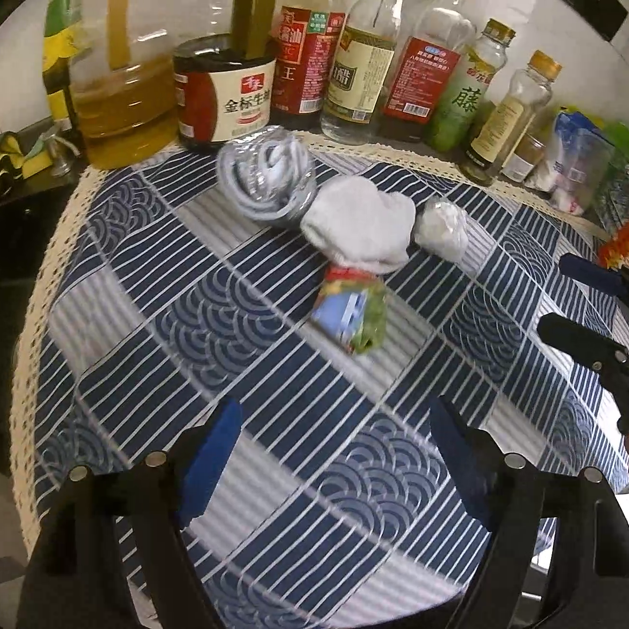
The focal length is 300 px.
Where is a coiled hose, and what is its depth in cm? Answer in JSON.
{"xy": [266, 176], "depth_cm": 15.4}
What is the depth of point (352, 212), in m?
0.188
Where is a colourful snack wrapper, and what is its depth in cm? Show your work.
Location: (351, 314)
Endpoints: (315, 302), (386, 318)
Size in the image = sqrt((386 - 315)**2 + (318 - 302)**2) = 73 px
True size ~ 4.8 cm
Distance from the camera = focal length * true size / size in the image = 300 * 4.8 / 73 = 19.7 cm
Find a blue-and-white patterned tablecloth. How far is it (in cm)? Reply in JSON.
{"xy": [240, 309], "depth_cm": 19.6}
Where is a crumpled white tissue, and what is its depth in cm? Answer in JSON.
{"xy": [361, 227], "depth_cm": 18.8}
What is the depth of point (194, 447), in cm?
7.9
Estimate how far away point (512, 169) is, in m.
0.338
